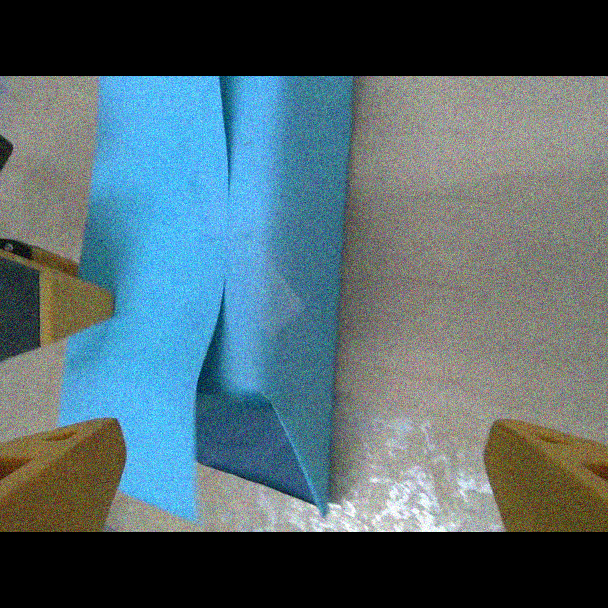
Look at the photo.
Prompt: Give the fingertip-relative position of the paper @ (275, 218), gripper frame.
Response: Left 1.3 centimeters, up 3.2 centimeters, forward 9.2 centimeters.

